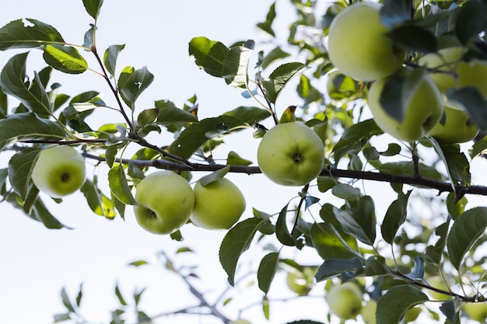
Which one is less deep in the scene, the apple @ (414, 109) or the green leaf @ (200, 134)? -> the apple
Please give distance of the apple @ (414, 109) from the green leaf @ (200, 134). -> roughly 31.8 cm
At what distance from the camera does point (138, 126) appear? -> roughly 90.7 cm
In this picture, how far from the camera is point (310, 145)? -> roughly 85.5 cm
Which is closer to the camera if you compare point (48, 133) and point (453, 53)? -> point (453, 53)
Distance of point (48, 133) relative to point (453, 53)? -> roughly 48.5 cm
Now find how far point (310, 145) is from point (138, 126). -> roughly 20.5 cm
